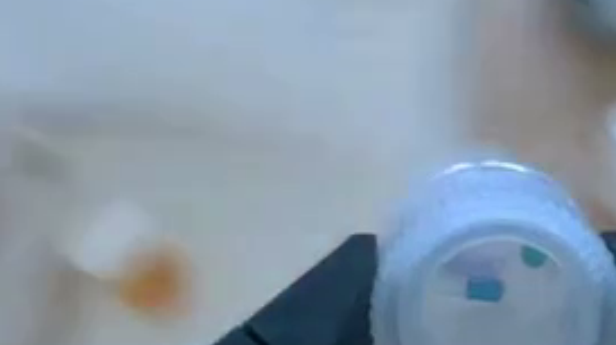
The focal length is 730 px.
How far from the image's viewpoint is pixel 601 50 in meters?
0.518

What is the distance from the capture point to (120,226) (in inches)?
16.60

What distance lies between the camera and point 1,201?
487 millimetres

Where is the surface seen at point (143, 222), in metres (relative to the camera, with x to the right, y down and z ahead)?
(-0.089, 0.027, 0.422)

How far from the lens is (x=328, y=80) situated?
0.432 meters

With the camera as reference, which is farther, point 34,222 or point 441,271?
point 34,222

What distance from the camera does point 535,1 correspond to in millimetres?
560

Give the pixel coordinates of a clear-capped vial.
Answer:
[493,319]

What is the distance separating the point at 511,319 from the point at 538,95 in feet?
1.476

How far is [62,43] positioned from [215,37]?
107mm

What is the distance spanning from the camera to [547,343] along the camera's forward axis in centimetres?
8.7

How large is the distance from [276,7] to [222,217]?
0.156m

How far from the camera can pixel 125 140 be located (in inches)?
21.26

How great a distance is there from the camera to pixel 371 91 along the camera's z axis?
0.428m

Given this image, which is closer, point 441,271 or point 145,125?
point 441,271

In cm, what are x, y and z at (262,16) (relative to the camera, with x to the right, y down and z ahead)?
(-2.4, -8.6, 40.5)

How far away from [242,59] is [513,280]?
0.367 metres
